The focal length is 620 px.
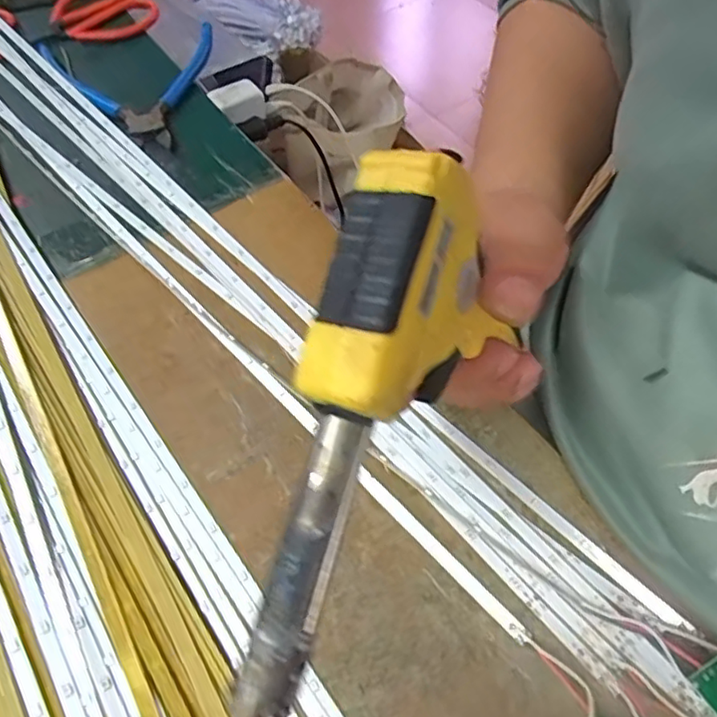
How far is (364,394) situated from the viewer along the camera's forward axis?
0.564ft

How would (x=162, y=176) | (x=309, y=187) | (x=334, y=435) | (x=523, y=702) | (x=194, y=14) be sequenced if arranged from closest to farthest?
(x=334, y=435) → (x=523, y=702) → (x=162, y=176) → (x=309, y=187) → (x=194, y=14)

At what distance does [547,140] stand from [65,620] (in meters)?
0.319

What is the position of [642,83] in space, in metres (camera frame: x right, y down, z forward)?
(0.118, -0.115, 0.256)

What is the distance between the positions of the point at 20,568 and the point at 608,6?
1.202ft

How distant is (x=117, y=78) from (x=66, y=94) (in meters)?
0.073

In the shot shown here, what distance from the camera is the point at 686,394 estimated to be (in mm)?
253

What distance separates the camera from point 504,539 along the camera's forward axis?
27.1cm

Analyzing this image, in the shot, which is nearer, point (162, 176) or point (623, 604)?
point (623, 604)

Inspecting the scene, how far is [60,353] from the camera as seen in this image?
1.028ft

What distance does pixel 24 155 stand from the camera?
0.390 metres

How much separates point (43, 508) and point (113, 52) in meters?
0.370

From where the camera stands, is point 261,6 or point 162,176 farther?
point 261,6

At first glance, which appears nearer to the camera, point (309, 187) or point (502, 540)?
point (502, 540)

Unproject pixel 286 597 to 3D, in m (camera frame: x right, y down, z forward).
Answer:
(-0.020, 0.065, 0.171)

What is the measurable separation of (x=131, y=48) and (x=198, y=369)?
306 mm

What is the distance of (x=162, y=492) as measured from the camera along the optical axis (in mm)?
280

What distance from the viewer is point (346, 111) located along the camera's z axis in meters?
0.871

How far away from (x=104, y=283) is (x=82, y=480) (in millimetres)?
122

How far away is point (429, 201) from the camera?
7.10 inches

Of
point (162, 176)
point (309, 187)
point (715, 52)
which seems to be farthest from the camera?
point (309, 187)

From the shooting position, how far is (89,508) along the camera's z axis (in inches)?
10.60

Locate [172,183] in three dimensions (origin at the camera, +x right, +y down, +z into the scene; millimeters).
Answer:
(-116, -110, 382)
